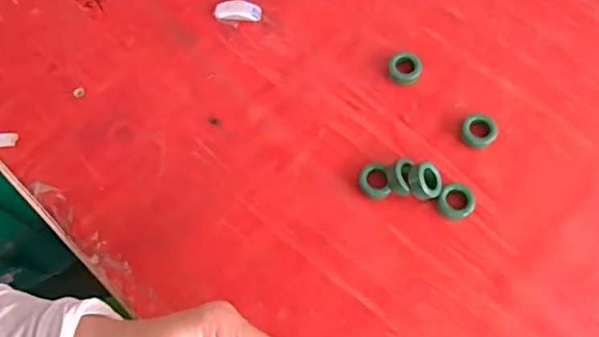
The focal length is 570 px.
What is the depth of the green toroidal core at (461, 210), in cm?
48.2
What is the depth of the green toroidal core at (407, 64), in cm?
53.1
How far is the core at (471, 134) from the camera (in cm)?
50.9
